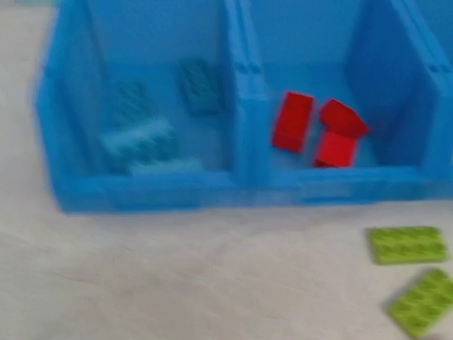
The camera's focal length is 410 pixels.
- Which way, right or left, should the green brick near 424,305 be shifted to be centred horizontally in the image?
- Left.
- Reply with right or left: which side of the green brick near 424,305 is the red lego near 291,127 on in the image?
- Left.
- Toward the red lego near 291,127: must the small blue brick near 199,84 shift left or right in the frame?
- Right.
- Based on the image, is the red lego near 291,127 less than 6 cm across? Write 1 for yes and 0 for no.
- 1
- In the wrist camera image, which vertical direction is the red lego near 291,127 from the green brick near 424,305? Reply with down or up.
- Up.
- When the small blue brick near 199,84 is moved to the green brick near 424,305, is the motion up or down in the image?
- Down.
